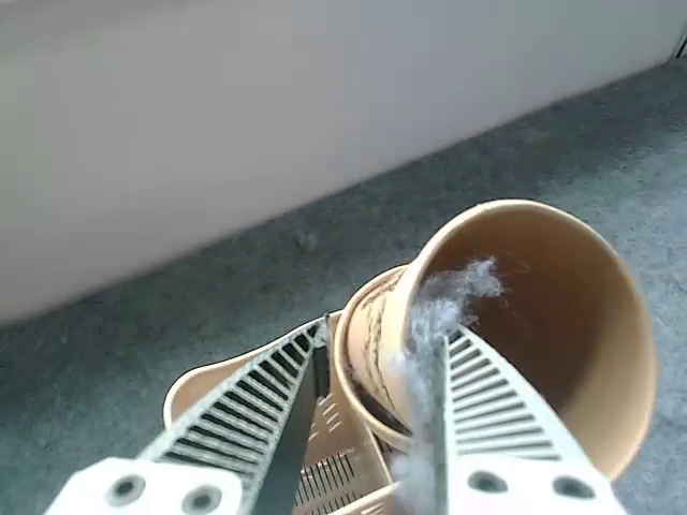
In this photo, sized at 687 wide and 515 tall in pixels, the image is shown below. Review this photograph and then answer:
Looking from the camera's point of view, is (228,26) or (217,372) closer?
(217,372)

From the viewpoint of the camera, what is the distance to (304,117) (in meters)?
0.407

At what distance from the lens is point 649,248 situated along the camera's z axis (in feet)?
1.333

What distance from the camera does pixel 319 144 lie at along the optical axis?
0.434m

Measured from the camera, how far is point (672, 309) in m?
0.371

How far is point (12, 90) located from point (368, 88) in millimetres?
256

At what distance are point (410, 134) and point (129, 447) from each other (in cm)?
36.0

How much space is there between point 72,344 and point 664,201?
528 mm

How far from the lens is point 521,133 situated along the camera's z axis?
50.8cm

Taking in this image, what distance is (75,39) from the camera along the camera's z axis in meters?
0.292

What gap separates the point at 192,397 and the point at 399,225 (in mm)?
282

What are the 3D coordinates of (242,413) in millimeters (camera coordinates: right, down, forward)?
(-20, 31, 97)

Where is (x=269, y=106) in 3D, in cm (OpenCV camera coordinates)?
(-5.8, -12.0, 38.5)

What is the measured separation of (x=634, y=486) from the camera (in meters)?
0.302

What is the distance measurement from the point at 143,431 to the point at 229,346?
8.5 centimetres

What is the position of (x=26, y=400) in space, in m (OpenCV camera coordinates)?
(-0.246, 0.111, 0.377)

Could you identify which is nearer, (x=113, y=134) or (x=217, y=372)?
(x=217, y=372)

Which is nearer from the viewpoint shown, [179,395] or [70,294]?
[179,395]

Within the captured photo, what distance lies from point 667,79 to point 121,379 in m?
0.629

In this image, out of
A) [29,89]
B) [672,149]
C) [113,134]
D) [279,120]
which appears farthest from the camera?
[672,149]

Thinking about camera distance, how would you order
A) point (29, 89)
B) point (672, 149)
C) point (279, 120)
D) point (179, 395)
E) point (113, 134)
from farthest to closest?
point (672, 149)
point (279, 120)
point (113, 134)
point (29, 89)
point (179, 395)

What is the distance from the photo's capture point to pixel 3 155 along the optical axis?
1.063ft

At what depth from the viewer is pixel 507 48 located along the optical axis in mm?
448
